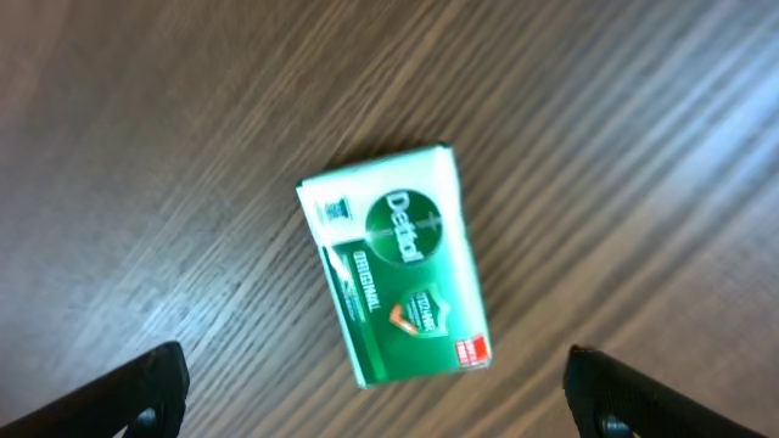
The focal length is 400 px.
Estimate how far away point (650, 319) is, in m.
0.169
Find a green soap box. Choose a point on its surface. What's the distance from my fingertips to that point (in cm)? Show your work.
Where the fingertips would meet: pixel (385, 362), depth ≈ 9.5 cm
Green soap box: pixel (396, 280), depth ≈ 14.6 cm
Forward = object depth - fingertip depth = 14.6 - 9.5 = 5.1 cm
Right of the fingertips ≈ 0.4 cm
Down from the fingertips ≈ -1.2 cm
Distance = √(forward² + right² + down²) = √(5.1² + 0.4² + (-1.2)²) = 5.3 cm
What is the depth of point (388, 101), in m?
0.156
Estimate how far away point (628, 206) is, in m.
0.158
